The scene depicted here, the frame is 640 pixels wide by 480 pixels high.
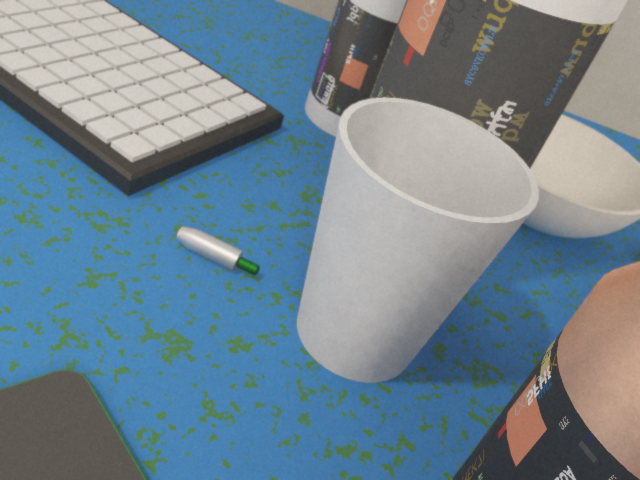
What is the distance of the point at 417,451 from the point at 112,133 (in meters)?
0.222

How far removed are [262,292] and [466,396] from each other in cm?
10.7

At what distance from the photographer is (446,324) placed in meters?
0.355

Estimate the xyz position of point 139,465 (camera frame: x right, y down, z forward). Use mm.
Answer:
(-62, 78, 240)

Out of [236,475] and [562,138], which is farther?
[562,138]

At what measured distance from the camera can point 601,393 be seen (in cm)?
16.6

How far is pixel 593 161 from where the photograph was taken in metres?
0.490

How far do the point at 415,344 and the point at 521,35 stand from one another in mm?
133

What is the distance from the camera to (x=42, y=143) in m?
0.371

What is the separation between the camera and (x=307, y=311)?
1.001ft

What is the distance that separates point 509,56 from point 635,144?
387mm

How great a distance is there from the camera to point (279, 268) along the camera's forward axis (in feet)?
1.149

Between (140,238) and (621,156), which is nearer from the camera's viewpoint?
(140,238)

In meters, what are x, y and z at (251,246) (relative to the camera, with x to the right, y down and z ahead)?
(-0.035, 0.003, 0.357)

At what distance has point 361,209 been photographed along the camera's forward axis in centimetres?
25.1

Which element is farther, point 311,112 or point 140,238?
point 311,112

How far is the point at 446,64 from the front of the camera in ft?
0.964
